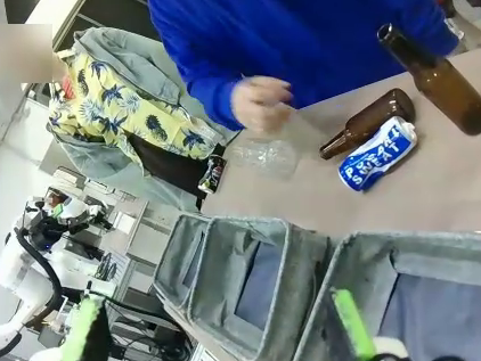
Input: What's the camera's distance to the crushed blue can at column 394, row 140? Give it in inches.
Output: 21.3 in
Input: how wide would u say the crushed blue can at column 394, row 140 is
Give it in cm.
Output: 5.1 cm
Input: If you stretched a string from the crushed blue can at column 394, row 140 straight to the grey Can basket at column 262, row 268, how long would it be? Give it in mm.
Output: 373 mm
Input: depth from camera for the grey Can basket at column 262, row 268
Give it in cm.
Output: 79.3 cm
